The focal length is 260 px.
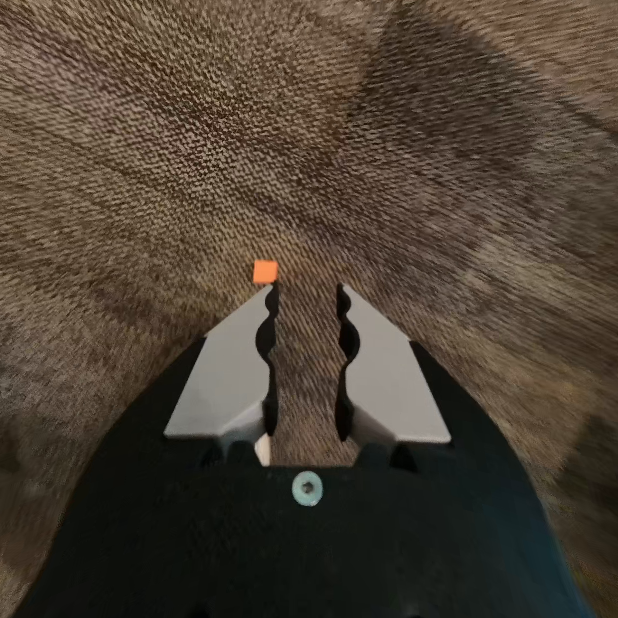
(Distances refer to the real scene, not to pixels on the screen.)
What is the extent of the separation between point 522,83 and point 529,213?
0.529ft

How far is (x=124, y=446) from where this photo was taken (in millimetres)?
60

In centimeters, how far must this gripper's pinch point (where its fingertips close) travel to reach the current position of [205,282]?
22.1

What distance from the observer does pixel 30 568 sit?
14.00 inches

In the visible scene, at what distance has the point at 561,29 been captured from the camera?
325 millimetres

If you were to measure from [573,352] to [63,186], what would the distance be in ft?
2.321

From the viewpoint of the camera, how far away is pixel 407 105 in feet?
1.060

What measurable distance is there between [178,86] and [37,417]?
0.446 m

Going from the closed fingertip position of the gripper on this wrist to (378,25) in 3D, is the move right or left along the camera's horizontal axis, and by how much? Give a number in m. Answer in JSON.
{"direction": "right", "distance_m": 0.083}

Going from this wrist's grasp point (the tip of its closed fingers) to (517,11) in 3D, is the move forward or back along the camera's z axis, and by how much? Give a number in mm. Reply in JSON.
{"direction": "forward", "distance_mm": 166}

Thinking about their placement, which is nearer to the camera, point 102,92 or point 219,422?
point 219,422

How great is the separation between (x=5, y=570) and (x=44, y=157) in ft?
1.787

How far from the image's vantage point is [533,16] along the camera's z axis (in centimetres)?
32.1

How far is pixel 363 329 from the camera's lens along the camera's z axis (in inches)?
3.86

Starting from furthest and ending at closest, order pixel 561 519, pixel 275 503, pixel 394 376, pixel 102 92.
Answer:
pixel 561 519 → pixel 102 92 → pixel 394 376 → pixel 275 503

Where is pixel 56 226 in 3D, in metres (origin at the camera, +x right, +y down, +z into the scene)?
(-0.302, -0.099, 0.310)

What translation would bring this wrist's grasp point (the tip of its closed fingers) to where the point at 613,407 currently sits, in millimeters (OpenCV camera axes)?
(459, 163, 238)

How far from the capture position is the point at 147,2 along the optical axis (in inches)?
11.45

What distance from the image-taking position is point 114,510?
0.164 feet

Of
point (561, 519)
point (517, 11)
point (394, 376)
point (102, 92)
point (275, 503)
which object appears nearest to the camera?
point (275, 503)

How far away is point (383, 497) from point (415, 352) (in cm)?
4.9

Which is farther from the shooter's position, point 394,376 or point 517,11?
point 517,11

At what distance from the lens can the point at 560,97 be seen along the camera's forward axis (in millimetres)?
334

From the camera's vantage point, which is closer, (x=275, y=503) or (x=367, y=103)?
(x=275, y=503)

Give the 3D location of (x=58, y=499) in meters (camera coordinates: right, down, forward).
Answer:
(-0.336, 0.255, 0.347)

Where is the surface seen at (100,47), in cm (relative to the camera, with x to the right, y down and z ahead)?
(-23.5, -29.5, 29.2)

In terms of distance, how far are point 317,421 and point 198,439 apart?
1.070 ft
